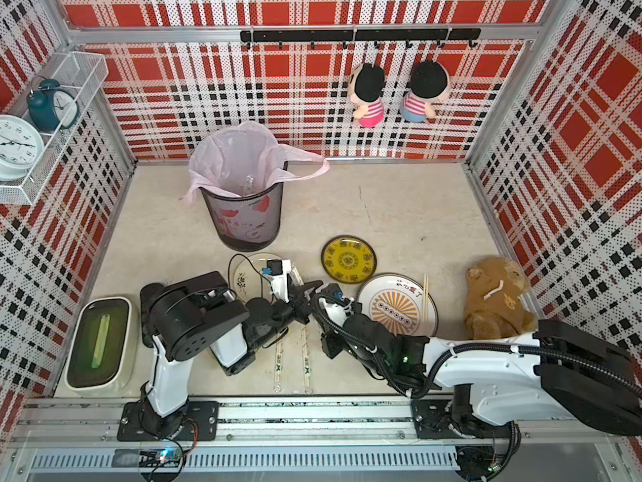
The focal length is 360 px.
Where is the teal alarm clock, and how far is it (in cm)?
(52, 108), 72.2 cm
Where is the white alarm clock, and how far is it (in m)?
(3, 147), 0.638 m
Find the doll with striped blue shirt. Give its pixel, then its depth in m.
(430, 84), 0.939 m
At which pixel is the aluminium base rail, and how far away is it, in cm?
(253, 435), 74.6 cm
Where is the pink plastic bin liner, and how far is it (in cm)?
(246, 159), 98.7 cm
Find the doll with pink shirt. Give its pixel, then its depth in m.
(367, 82), 0.962 m
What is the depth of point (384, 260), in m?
0.999
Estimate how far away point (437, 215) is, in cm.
109.8
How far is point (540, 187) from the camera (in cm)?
95.8
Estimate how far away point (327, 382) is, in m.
0.804
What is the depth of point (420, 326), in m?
0.871
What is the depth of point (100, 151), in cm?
110.7
